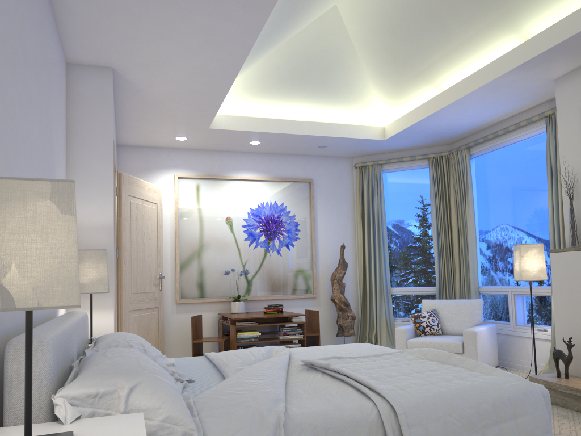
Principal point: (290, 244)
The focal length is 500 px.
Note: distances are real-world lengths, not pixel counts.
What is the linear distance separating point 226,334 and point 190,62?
121 inches

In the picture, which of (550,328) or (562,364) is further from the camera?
(550,328)

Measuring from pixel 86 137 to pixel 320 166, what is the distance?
336 cm

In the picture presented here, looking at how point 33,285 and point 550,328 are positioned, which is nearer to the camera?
point 33,285

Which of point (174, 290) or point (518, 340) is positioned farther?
point (174, 290)

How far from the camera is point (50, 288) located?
3.38 feet

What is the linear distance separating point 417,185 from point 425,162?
0.29 m

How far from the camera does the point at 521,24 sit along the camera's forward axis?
3.72 metres

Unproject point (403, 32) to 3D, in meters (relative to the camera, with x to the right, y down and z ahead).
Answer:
(0.99, -1.86, 4.39)

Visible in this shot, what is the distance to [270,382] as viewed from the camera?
194 centimetres

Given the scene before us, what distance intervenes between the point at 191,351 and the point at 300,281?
152 centimetres

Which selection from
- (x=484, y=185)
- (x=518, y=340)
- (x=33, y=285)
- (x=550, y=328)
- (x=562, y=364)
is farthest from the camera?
(x=484, y=185)

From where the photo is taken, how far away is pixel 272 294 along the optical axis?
19.6ft

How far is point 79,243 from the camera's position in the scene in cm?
342

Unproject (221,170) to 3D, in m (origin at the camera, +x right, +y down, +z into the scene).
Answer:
(-0.81, -0.88, 5.92)

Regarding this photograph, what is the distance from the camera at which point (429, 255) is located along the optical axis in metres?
6.07

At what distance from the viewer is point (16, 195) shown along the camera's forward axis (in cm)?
103

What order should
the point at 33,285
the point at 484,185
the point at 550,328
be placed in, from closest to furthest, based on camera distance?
the point at 33,285 → the point at 550,328 → the point at 484,185

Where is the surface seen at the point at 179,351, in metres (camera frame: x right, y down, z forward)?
(-1.24, 1.19, 5.61)

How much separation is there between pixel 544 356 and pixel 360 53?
133 inches

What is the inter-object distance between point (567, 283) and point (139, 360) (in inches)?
134

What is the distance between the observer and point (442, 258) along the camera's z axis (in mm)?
5899

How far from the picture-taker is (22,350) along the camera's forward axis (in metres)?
1.41
